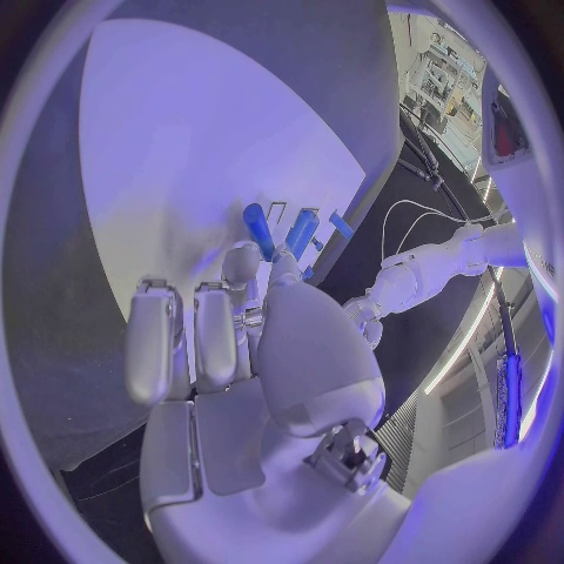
pixel (263, 115) compared to pixel (195, 283), nearer: pixel (263, 115)
pixel (233, 166) vs pixel (385, 346) closest: pixel (233, 166)
pixel (351, 162) depth: 20.1 cm
closer one (pixel (288, 202), pixel (396, 239)): pixel (288, 202)
real distance pixel (195, 283) to pixel (233, 166): 8.3 cm
